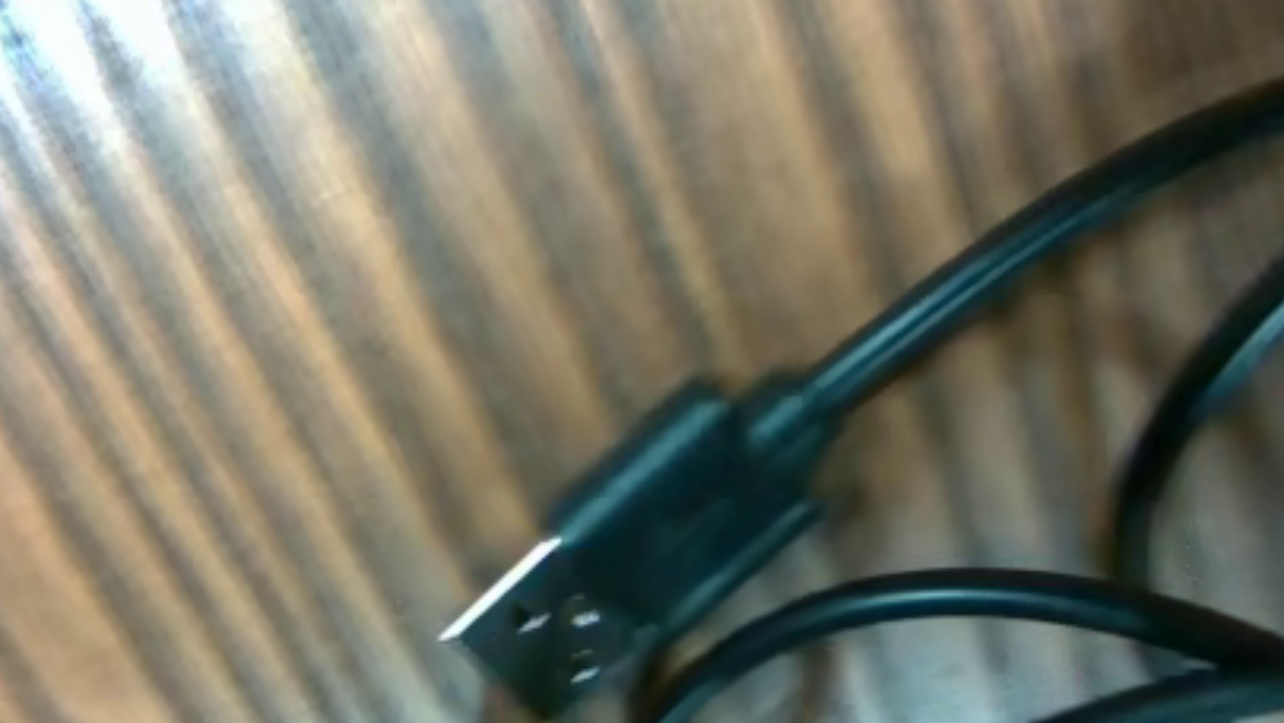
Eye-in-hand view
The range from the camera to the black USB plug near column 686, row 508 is 8 centimetres.
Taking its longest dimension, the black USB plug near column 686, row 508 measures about 4 centimetres.
